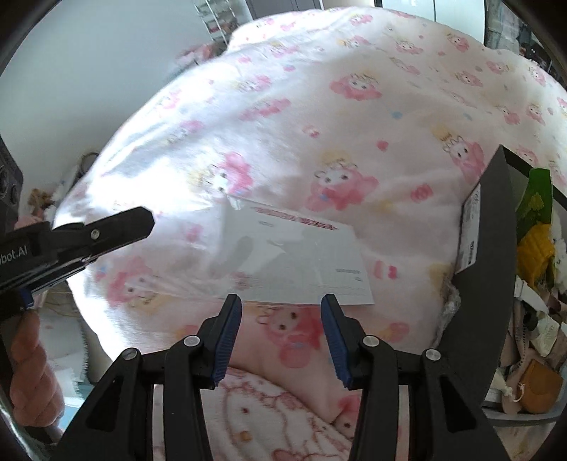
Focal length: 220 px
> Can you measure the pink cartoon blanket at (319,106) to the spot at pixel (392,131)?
0.124 m
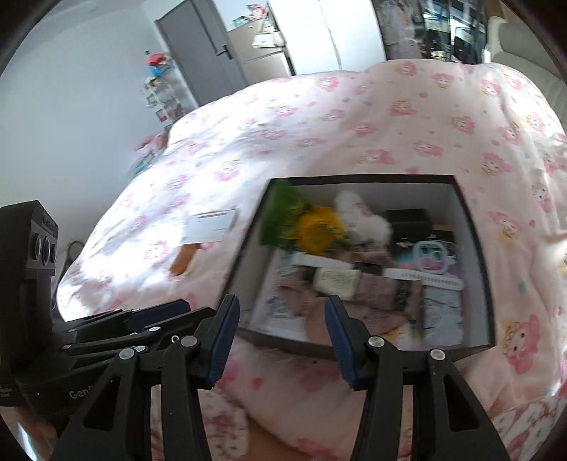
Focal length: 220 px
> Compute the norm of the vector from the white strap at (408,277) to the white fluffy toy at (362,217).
0.104 m
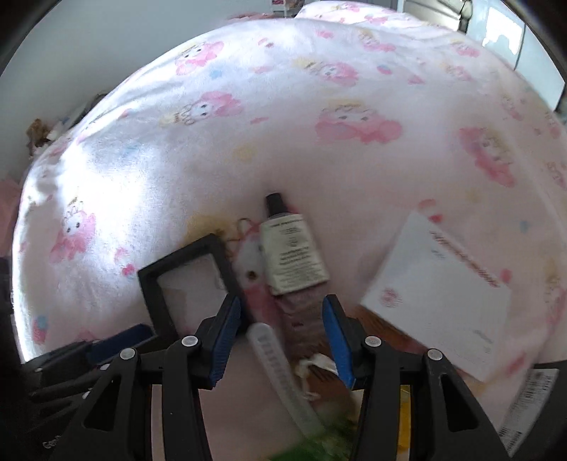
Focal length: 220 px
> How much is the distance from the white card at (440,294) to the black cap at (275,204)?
0.137 m
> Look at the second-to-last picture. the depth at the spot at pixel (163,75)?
1.791 m
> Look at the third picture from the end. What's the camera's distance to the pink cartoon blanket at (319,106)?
0.300 m
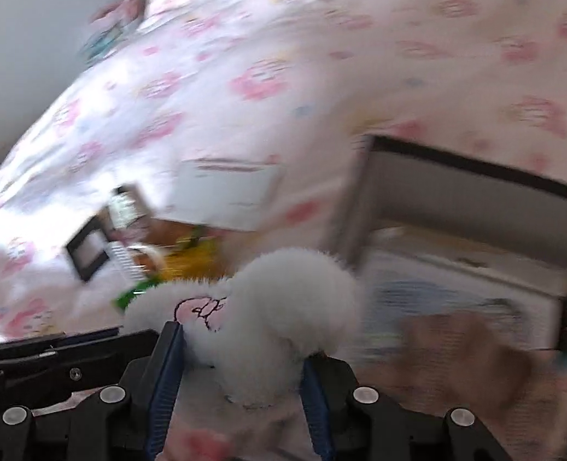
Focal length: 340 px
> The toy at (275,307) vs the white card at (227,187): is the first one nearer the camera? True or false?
True
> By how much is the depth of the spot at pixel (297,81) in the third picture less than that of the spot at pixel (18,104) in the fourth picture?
1.251 m
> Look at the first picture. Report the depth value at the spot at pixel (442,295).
0.169 m
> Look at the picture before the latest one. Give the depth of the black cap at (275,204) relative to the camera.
0.150 m
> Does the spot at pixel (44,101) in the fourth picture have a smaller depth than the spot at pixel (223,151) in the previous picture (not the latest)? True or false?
False
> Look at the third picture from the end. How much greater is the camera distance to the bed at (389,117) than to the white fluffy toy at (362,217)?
0.235 m
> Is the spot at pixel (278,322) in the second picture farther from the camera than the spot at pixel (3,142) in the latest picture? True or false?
False
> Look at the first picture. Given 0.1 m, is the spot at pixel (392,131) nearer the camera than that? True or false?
False
